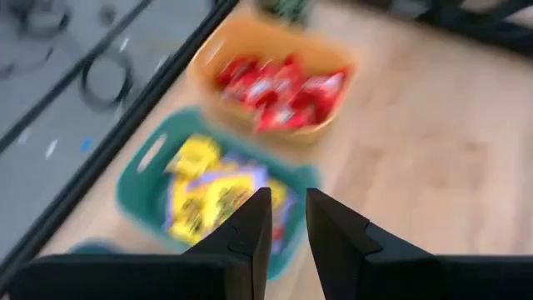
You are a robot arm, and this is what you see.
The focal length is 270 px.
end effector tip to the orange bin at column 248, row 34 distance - 37.9 centimeters
